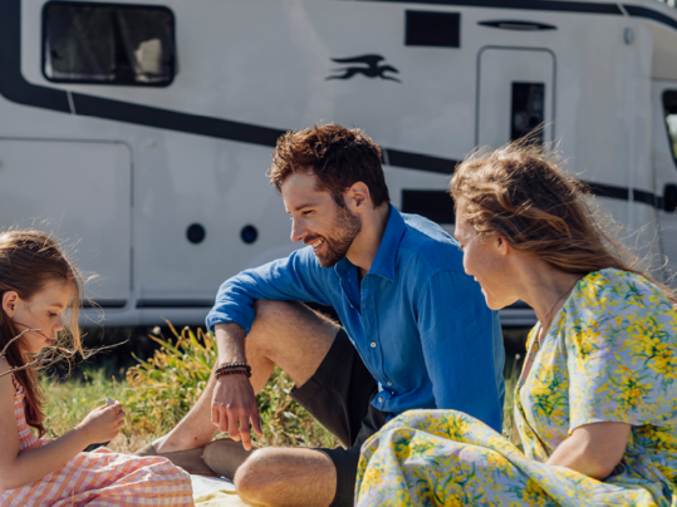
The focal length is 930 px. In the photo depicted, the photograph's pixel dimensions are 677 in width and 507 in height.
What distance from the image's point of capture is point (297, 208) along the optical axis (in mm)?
2658

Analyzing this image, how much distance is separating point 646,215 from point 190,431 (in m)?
4.04

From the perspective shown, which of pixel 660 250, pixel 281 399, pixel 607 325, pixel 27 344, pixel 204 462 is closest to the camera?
pixel 607 325

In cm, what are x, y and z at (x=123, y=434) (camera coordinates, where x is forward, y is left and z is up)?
(376, 88, -75)

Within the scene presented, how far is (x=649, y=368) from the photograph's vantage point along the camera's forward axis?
1704 millimetres

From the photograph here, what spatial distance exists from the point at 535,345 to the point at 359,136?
0.89 metres

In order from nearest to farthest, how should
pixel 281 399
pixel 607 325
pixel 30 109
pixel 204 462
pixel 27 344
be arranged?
pixel 607 325, pixel 27 344, pixel 204 462, pixel 281 399, pixel 30 109

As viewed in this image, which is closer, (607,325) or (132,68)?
(607,325)

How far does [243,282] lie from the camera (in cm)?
300

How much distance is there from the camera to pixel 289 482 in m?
2.52

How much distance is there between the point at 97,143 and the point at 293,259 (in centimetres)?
261

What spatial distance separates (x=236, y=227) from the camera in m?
5.46

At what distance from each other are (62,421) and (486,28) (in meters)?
3.52

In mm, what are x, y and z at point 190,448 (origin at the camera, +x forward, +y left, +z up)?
(2996, 483, -637)

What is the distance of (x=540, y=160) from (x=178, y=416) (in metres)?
2.28

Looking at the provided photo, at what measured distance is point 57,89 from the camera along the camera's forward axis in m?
5.13

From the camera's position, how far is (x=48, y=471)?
2.18 meters

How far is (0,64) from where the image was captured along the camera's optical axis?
16.5 feet

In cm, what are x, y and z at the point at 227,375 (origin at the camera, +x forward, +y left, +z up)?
(262, 31, -35)

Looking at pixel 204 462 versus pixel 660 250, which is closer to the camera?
pixel 204 462

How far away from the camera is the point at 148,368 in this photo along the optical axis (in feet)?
13.2

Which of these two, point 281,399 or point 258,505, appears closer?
point 258,505

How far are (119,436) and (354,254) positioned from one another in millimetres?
1560
